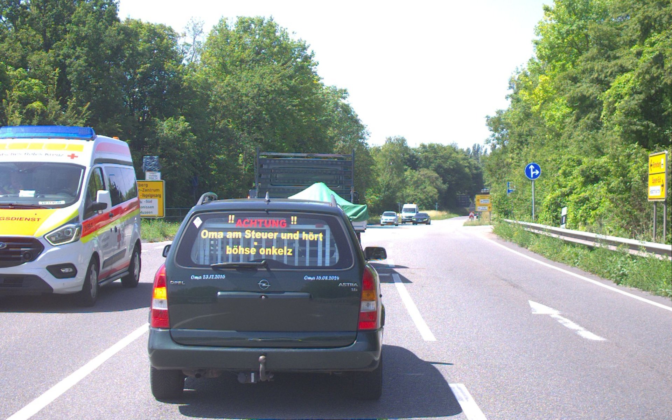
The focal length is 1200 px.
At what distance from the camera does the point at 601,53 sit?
160 feet

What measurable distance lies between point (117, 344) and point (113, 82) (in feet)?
187

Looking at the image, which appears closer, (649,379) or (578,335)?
(649,379)

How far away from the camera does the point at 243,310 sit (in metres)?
7.89

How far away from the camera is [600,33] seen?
4944 cm

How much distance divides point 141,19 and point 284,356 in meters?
65.5

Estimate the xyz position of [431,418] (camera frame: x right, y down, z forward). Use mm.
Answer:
(665, 1432, 8130)

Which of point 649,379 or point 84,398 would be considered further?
point 649,379

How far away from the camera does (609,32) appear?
160 feet

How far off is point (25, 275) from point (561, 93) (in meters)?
46.9

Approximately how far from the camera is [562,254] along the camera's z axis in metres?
29.7

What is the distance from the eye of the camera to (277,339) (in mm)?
7866

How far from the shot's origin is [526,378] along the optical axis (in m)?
10.1

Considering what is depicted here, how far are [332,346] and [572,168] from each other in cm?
3761

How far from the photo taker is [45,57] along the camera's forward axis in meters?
64.6

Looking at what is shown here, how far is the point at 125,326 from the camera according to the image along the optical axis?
1339cm

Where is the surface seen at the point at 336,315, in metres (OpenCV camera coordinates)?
(0.02, 0.71, 7.87)

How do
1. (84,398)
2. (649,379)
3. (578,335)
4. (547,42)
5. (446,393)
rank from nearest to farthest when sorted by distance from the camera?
(84,398) < (446,393) < (649,379) < (578,335) < (547,42)

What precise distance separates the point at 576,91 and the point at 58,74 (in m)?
30.3

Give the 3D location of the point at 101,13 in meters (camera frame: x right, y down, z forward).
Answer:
(-12.72, -10.45, 65.61)

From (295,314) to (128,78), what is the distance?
6458 centimetres

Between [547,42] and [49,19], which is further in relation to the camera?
[49,19]

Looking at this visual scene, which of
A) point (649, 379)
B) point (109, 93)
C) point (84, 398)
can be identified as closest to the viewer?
point (84, 398)
